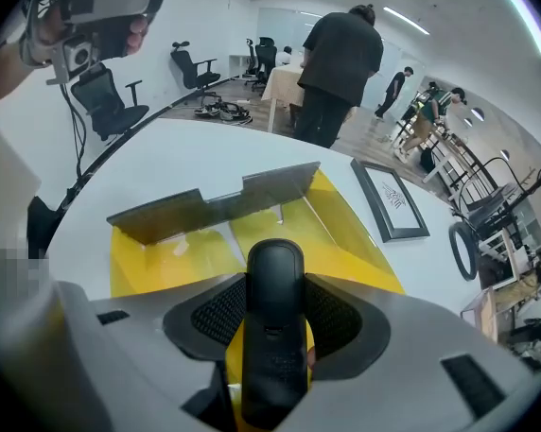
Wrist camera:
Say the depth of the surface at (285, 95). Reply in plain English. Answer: Roughly 1.169 metres from the viewpoint.
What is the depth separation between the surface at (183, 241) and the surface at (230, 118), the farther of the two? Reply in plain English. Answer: Roughly 1.552 metres farther from the camera.
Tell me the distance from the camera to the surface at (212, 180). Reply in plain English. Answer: 0.178 metres, roughly.
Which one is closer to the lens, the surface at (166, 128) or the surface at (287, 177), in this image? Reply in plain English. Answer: That's the surface at (287, 177).
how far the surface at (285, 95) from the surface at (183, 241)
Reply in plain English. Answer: Best guess: 1.634 metres.
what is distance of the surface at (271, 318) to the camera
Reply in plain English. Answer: 0.094 metres from the camera.
